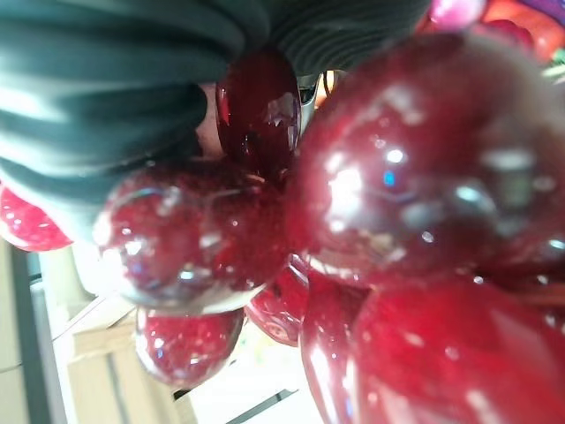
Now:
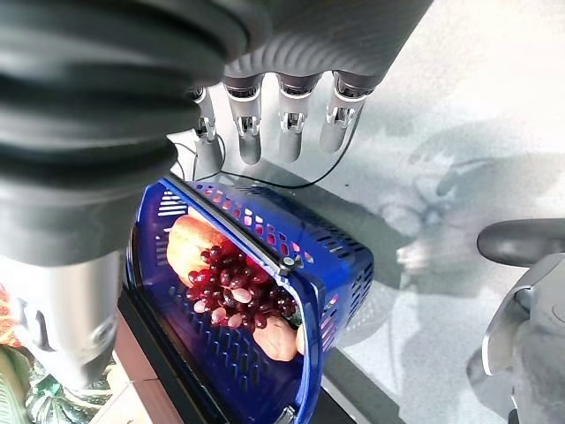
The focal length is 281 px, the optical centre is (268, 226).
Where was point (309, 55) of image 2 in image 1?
moved
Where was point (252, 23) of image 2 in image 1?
moved
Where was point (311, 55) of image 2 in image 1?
moved
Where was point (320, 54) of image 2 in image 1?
moved
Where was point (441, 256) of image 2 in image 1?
out of view
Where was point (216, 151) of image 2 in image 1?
moved
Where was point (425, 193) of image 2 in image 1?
out of view
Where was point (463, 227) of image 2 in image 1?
out of view
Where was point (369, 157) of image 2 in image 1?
out of view
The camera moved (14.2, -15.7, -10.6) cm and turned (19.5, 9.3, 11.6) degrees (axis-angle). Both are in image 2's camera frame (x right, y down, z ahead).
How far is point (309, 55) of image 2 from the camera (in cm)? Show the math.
Match in image 1: it moved, so can't triangulate
Estimated depth ≈ 7.9 cm
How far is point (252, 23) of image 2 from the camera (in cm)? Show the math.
Match in image 1: it moved, so can't triangulate
Estimated depth ≈ 5.7 cm
